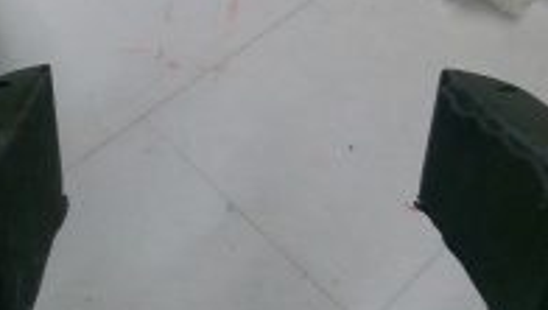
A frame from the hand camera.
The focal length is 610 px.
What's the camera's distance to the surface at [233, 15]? It's about 217mm away.
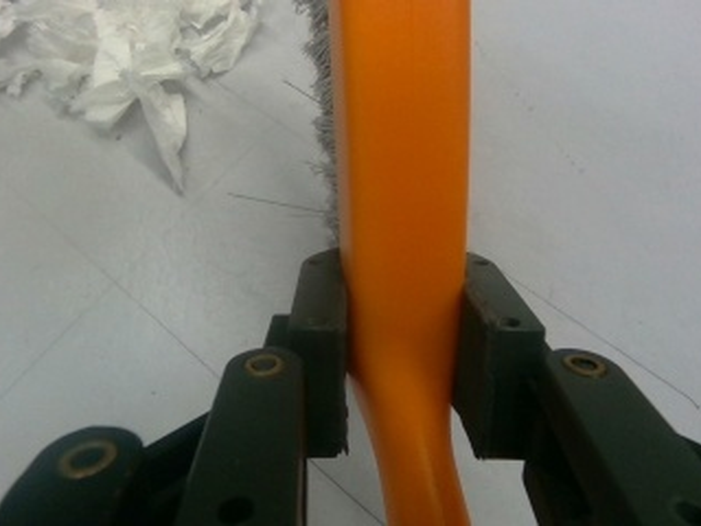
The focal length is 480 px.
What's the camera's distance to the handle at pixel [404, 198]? It's about 83mm away.
